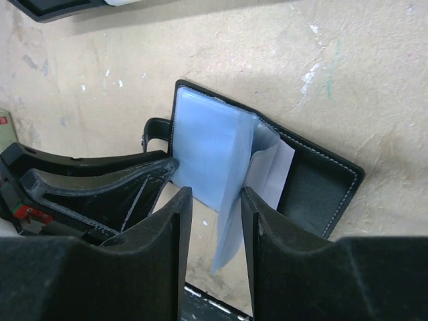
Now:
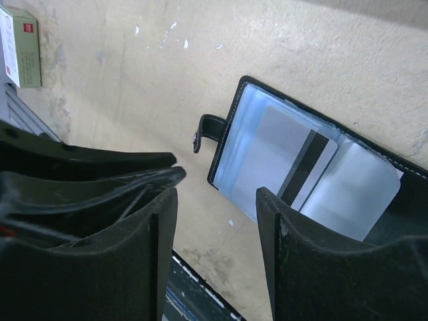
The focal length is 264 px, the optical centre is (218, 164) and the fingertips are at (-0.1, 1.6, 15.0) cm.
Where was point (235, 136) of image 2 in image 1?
[181, 132]
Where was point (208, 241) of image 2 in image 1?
[195, 250]
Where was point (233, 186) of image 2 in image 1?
[195, 182]
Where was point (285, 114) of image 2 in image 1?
[209, 104]
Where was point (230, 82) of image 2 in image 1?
[161, 99]
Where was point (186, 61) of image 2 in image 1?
[125, 97]
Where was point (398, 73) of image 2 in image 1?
[267, 41]
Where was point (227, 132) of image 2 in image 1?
[173, 131]
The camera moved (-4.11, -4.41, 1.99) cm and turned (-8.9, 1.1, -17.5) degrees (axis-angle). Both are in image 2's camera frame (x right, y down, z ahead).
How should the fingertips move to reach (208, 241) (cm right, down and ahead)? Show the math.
Same point in image 1: (195, 250)
Lens distortion: small
Corrected for the turn = (195, 250) rotated by (8.9, -1.1, 17.5) degrees = (173, 196)
Shift in y = 196 - 241 = -45 px
Pixels from centre = 196 - 164 = 32 px
Depth = (focal length * move down - pixels from centre * move ahead) / shift = (264 * (-4.41) - 32 * 1.99) / (-45) = (-1164.24 - 63.68) / (-45) = -1227.92 / (-45) = 27.3 cm
Right of the camera = (x - centre x) * depth / focal length = (208 - 218) * 27.3 / 264 = -1.0 cm
Down from the camera = (y - centre y) * depth / focal length = (241 - 164) * 27.3 / 264 = 8.0 cm
From the fingertips = (right, down, depth) - fingertips = (-1.0, 8.0, 27.3) - (-0.1, 1.6, 15.0) = (-0.9, 6.4, 12.3) cm
Between the fingers? no
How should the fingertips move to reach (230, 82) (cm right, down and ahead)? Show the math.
Same point in image 1: (161, 99)
Lens distortion: small
Corrected for the turn = (161, 99) rotated by (8.9, -1.1, 17.5) degrees = (182, 37)
Shift in x = 182 - 230 = -48 px
Pixels from centre = 182 - 218 = -36 px
Depth = (focal length * move right - pixels from centre * move ahead) / shift = (264 * (-4.11) - (-36) * 1.99) / (-48) = (-1085.04 - (-71.64)) / (-48) = -1013.4 / (-48) = 21.1 cm
Right of the camera = (x - centre x) * depth / focal length = (230 - 218) * 21.1 / 264 = 1.0 cm
Down from the camera = (y - centre y) * depth / focal length = (82 - 164) * 21.1 / 264 = -6.6 cm
From the fingertips = (right, down, depth) - fingertips = (1.0, -6.6, 21.1) - (-0.1, 1.6, 15.0) = (1.1, -8.2, 6.1) cm
Between the fingers? no
